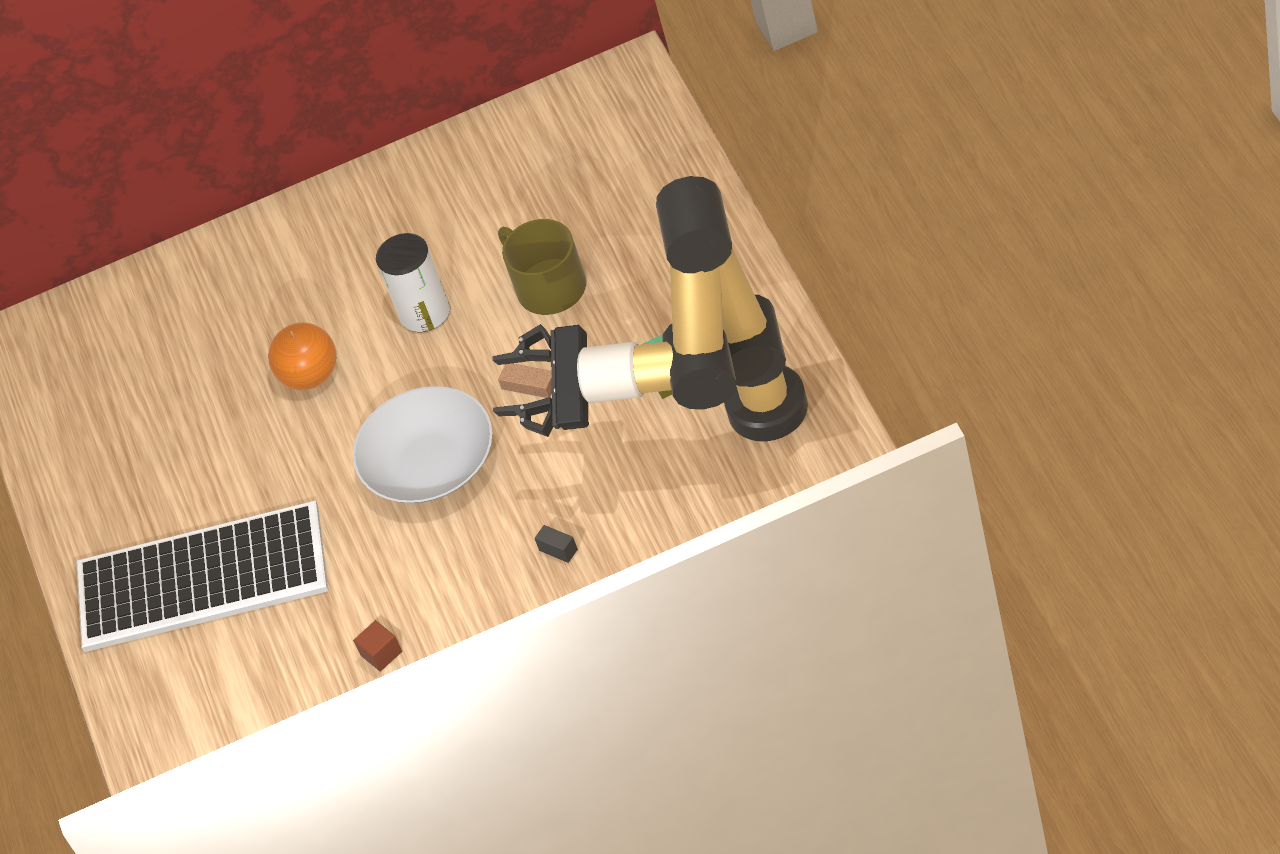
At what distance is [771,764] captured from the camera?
372.3cm

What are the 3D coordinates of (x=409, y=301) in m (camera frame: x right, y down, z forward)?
(-0.284, -0.154, 4.014)

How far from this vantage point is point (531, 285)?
4.000 meters

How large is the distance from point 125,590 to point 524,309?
0.603 m

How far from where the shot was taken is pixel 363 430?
3.943 meters

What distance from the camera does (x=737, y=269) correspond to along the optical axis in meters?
3.661

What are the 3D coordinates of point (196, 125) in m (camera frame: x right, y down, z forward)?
(-0.561, -0.381, 4.126)

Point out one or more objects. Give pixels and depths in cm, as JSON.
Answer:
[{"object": "keyboard", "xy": [200, 576], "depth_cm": 388.4}, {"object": "mug", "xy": [543, 265], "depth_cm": 408.8}]

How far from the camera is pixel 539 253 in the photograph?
4.081 m

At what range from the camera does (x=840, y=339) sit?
510.1 centimetres

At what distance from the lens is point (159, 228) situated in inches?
166.55

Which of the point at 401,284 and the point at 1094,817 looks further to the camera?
the point at 1094,817

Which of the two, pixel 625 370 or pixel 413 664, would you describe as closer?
pixel 413 664

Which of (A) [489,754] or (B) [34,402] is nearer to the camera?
(A) [489,754]

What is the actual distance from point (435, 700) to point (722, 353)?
0.557m

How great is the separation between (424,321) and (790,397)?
496 millimetres

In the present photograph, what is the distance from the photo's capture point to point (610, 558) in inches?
149.71

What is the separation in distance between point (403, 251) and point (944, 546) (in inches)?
33.05
